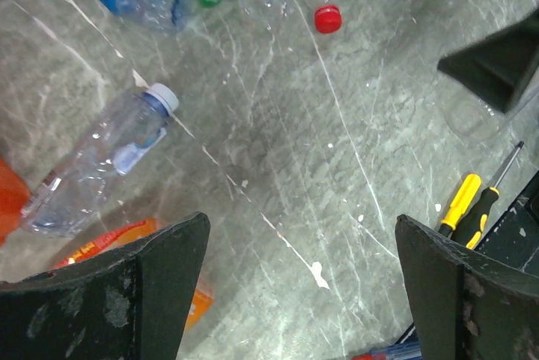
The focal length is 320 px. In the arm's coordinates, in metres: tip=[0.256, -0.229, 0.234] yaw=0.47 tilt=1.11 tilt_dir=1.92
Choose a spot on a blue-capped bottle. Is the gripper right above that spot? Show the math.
Blue-capped bottle: at (162, 15)
Spot straight below the gripper: (263, 238)
Gap right in the image ≈ -0.122 m
Gap up in the image ≈ 0.231 m
Image right, in the arm's axes = (cos(yaw), sin(yaw)) = (cos(0.47), sin(0.47)) = (0.892, 0.453)
Image up, in the arm's axes = (-sin(yaw), cos(yaw)) = (-0.453, 0.892)
Move = gap right * image right + gap up * image up = -0.122 * (0.892, 0.453) + 0.231 * (-0.453, 0.892) = (-0.213, 0.151) m
New position = tip + move = (0.256, -0.229) + (-0.213, 0.151) = (0.043, -0.078) m
Distance to move = sqrt((-0.213)^2 + 0.151^2) = 0.261 m
Lined up (within 0.02 m)? 0.261 >= 0.02, so no
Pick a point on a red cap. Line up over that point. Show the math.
Red cap: at (327, 14)
Spot straight below the gripper: (263, 238)
Gap right in the image ≈ 0.058 m
Gap up in the image ≈ 0.254 m
Image right, in the arm's axes = (cos(yaw), sin(yaw)) = (cos(0.47), sin(0.47)) = (0.892, 0.453)
Image up, in the arm's axes = (-sin(yaw), cos(yaw)) = (-0.453, 0.892)
Move = gap right * image right + gap up * image up = 0.058 * (0.892, 0.453) + 0.254 * (-0.453, 0.892) = (-0.063, 0.253) m
New position = tip + move = (0.256, -0.229) + (-0.063, 0.253) = (0.193, 0.024) m
Distance to move = sqrt((-0.063)^2 + 0.253^2) = 0.261 m
Lined up before the move (within 0.02 m)? 0.261 >= 0.02, so no
